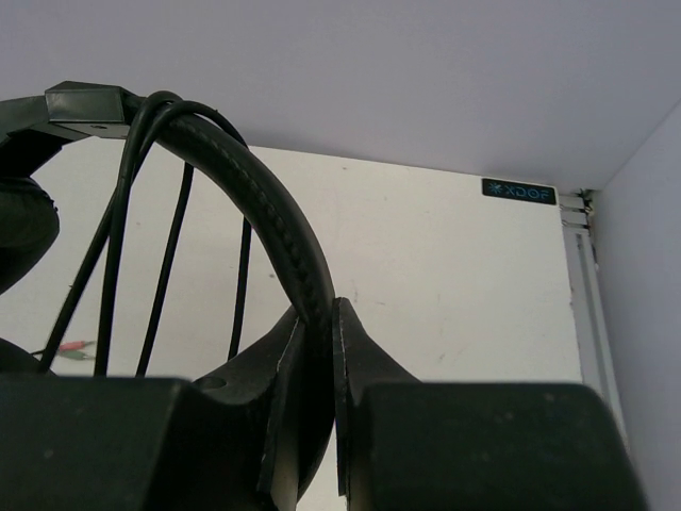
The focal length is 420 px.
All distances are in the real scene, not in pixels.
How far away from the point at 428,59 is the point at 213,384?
511 mm

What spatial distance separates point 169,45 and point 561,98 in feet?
1.64

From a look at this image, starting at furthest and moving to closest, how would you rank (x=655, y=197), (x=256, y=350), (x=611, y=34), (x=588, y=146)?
(x=588, y=146) → (x=655, y=197) → (x=611, y=34) → (x=256, y=350)

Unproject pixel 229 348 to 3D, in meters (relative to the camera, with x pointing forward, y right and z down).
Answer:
(0.495, -0.133, 0.103)

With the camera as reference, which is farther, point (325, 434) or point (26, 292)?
point (26, 292)

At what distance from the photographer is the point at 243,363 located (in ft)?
0.30

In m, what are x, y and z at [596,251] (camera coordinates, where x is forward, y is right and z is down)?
(0.609, 0.377, -0.015)

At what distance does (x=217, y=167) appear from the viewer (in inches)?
4.62

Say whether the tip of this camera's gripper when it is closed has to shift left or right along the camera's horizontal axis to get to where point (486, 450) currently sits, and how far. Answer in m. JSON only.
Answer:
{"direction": "right", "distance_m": 0.017}

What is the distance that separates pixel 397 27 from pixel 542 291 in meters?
0.37

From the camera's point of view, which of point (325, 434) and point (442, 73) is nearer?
point (325, 434)

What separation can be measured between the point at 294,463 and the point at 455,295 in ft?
1.53

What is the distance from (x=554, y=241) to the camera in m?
0.58

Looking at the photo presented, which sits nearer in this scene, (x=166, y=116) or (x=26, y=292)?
(x=166, y=116)

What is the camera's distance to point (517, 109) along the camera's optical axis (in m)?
0.53

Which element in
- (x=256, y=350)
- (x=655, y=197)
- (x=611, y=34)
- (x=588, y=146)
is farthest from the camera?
(x=588, y=146)

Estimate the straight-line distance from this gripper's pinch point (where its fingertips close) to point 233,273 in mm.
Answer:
417

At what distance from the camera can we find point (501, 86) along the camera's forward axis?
0.51 m

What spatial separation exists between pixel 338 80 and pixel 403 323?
32.3cm

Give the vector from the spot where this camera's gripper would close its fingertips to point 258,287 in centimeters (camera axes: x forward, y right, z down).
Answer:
(38.6, -10.0, 1.7)

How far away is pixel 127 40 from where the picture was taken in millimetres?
537

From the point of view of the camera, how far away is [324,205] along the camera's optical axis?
0.60m

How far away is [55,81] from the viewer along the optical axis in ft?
2.02

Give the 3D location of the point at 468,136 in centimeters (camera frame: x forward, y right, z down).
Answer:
(58.2, 17.9, -17.5)

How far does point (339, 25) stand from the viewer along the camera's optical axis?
0.48 metres

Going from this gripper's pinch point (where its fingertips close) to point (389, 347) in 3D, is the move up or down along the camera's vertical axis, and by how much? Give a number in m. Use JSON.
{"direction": "down", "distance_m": 0.086}

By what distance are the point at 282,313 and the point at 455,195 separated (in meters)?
0.31
